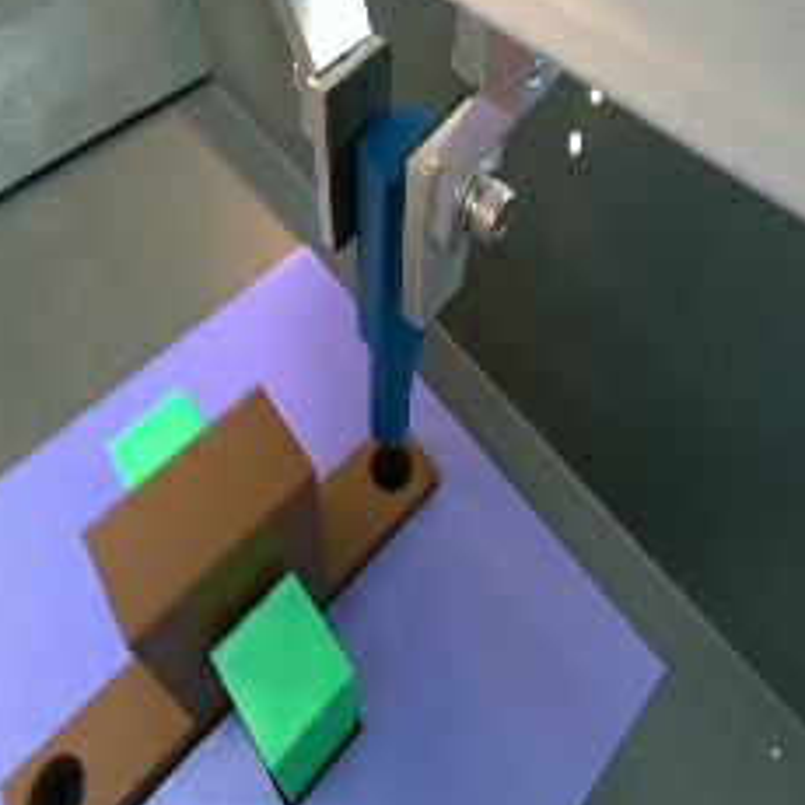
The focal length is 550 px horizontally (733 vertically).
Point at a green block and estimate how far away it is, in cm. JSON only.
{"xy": [281, 666], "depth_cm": 15.6}
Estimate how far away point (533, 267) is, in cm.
29.1
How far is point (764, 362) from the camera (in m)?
0.22
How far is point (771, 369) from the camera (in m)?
0.22
